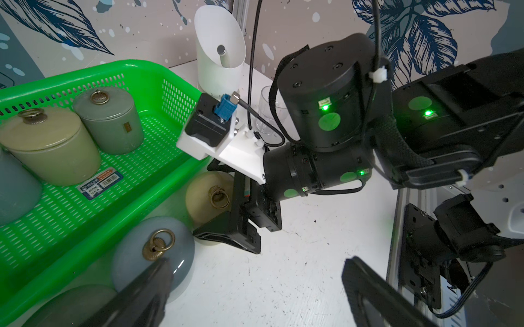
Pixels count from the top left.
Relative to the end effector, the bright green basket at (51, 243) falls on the left.
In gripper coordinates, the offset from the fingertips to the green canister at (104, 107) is 23.9 cm left, 2.8 cm up and 22.6 cm forward.
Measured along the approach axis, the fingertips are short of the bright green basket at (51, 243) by 10.9 cm.
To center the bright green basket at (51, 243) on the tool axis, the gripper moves 27.6 cm left and 11.6 cm down.
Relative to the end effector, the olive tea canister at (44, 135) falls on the left.
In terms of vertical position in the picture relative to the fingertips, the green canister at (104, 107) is further up.
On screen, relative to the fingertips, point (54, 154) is higher.
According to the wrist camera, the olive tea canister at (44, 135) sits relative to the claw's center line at 0.8 cm up.
